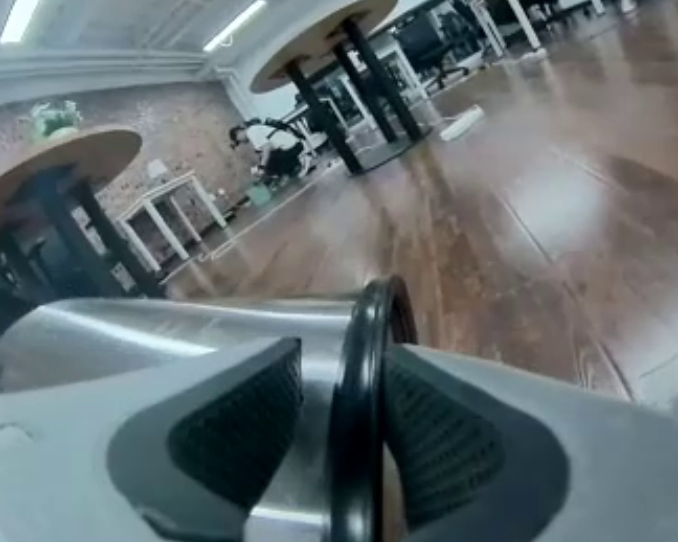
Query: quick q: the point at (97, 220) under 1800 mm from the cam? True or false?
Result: True
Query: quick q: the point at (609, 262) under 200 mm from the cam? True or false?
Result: False
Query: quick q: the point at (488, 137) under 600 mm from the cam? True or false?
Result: False
